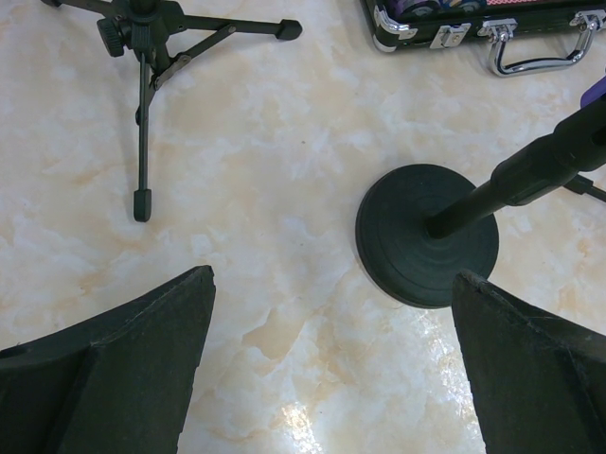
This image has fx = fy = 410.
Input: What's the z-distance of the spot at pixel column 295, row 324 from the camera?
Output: Around 11.0 in
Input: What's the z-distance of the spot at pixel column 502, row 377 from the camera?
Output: Around 4.0 in
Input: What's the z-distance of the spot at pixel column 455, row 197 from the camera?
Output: Around 12.0 in
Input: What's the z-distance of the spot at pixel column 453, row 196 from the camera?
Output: Around 12.0 in
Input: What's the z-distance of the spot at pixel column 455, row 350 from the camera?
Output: Around 11.3 in
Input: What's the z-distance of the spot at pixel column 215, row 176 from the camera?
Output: Around 11.9 in
